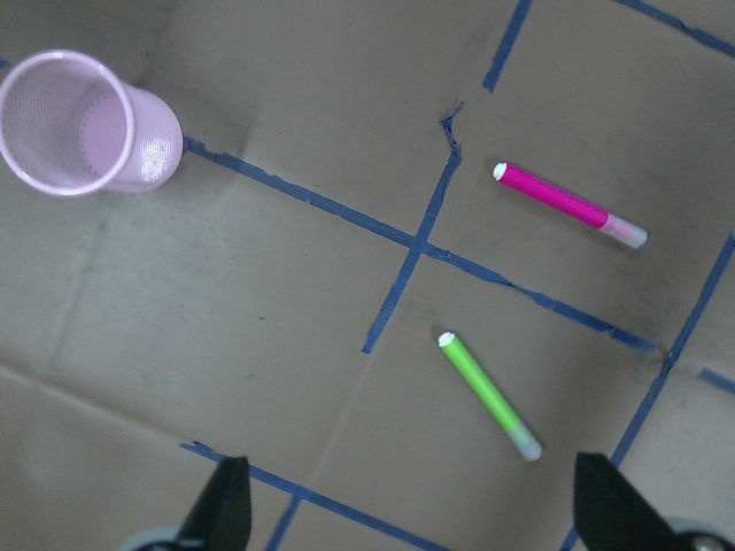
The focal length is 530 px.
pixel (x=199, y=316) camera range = 44.6 cm.
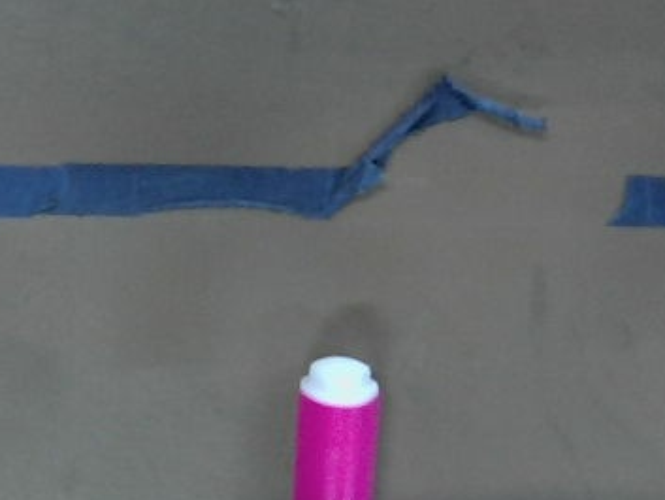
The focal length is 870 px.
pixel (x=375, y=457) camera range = 18.1 cm.
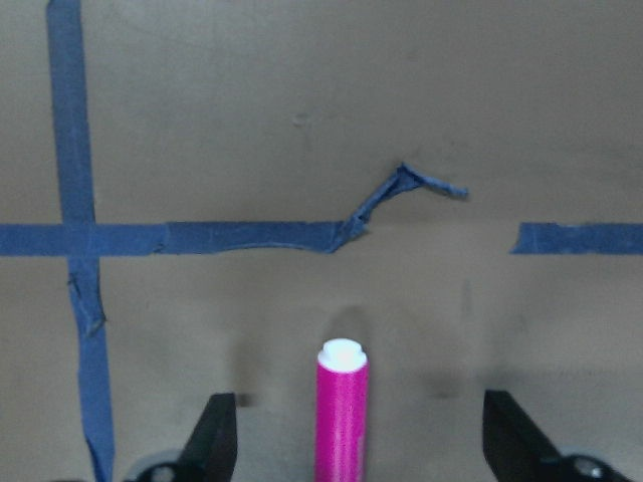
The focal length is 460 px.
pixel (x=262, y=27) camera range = 13.5 cm.
